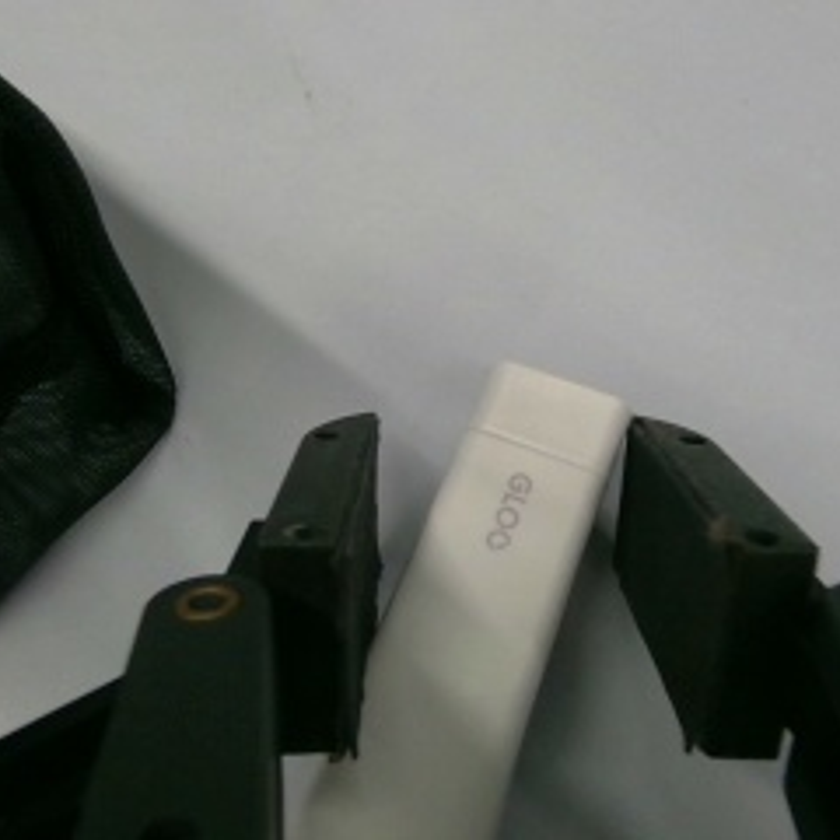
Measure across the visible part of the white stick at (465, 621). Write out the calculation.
Physical span ≈ 1.7 cm
Edges: (395, 598), (551, 650)
Span in the image = √((551 - 395)² + (650 - 598)²) = 164 px
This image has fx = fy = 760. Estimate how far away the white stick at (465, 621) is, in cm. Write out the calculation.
Depth = focal length × physical span / span in the image = 760 × 1.7 / 164 = 7.9 cm
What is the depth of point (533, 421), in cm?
8.8
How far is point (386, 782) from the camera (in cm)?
7.4
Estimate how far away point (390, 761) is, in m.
0.074
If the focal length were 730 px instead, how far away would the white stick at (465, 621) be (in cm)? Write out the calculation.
Depth = focal length × physical span / span in the image = 730 × 1.7 / 164 = 7.6 cm
